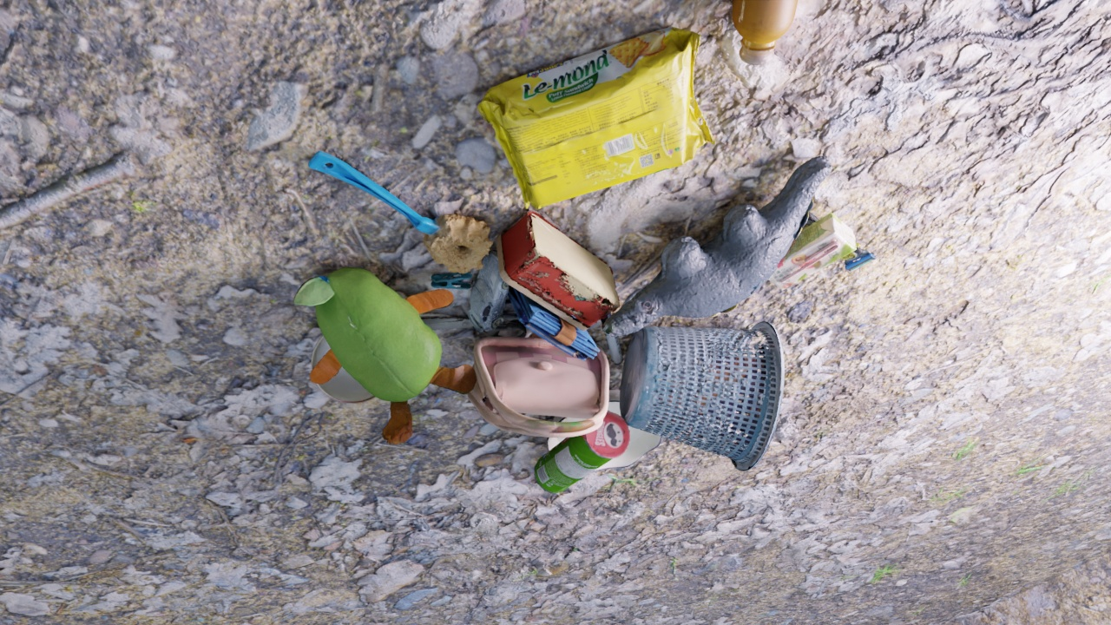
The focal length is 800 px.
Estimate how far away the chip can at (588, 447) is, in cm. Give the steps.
Edge pixels: (535, 482), (627, 425)
True size across the line of sight ≈ 16.8 cm
Size in the image = √((627 − 535)² + (482 − 425)²) = 108 px
Distance = focal length × true size ÷ size in the image = 800 × 16.8 ÷ 108 = 124.4 cm
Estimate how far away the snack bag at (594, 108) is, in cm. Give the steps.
Edge pixels: (479, 111), (698, 36)
True size across the line of sight ≈ 26.1 cm
Size in the image = √((698 − 479)² + (111 − 36)²) = 231 px
Distance = focal length × true size ÷ size in the image = 800 × 26.1 ÷ 231 = 90.4 cm
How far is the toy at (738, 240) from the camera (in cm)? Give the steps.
Edge pixels: (604, 328), (811, 207)
True size across the line of sight ≈ 31.8 cm
Size in the image = √((811 − 604)² + (328 − 207)²) = 240 px
Distance = focal length × true size ÷ size in the image = 800 × 31.8 ÷ 240 = 106.0 cm
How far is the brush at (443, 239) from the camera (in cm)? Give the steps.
Edge pixels: (308, 164), (491, 244)
True size across the line of sight ≈ 24.3 cm
Size in the image = √((491 − 308)² + (244 − 164)²) = 200 px
Distance = focal length × true size ÷ size in the image = 800 × 24.3 ÷ 200 = 97.2 cm
